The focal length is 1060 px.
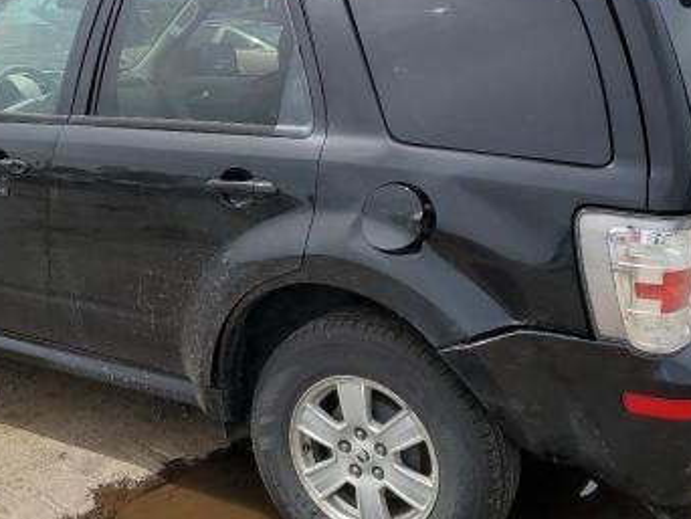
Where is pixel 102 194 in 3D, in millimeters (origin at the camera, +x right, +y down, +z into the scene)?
(-812, -216, 3507)

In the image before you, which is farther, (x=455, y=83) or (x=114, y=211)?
(x=114, y=211)

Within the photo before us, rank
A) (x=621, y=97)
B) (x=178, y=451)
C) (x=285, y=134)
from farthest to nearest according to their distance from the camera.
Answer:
(x=178, y=451), (x=285, y=134), (x=621, y=97)

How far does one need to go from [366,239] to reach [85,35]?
1.42 meters

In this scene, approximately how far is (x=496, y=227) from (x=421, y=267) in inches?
9.1

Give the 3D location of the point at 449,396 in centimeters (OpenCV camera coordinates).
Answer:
(28, 37, 293)

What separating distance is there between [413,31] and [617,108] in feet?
2.11

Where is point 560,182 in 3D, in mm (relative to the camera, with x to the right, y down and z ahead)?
(539, -194, 2694)

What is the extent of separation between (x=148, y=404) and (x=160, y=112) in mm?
1499

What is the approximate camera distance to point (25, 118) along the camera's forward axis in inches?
149

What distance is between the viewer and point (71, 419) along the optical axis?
4.30 m

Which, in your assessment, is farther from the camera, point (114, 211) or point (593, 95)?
point (114, 211)

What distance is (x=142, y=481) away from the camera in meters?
3.82

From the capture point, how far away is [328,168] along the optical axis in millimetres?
3012

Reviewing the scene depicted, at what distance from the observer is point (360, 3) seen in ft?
10.1

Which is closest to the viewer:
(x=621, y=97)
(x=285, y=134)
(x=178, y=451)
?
(x=621, y=97)

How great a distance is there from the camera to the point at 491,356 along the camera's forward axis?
9.17ft

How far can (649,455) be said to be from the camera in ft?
8.96

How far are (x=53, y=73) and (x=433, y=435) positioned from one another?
190cm

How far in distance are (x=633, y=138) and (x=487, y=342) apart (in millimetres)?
631

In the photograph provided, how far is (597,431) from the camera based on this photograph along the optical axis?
2759 mm

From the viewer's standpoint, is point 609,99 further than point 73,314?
No

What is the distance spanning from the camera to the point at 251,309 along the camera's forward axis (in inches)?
128
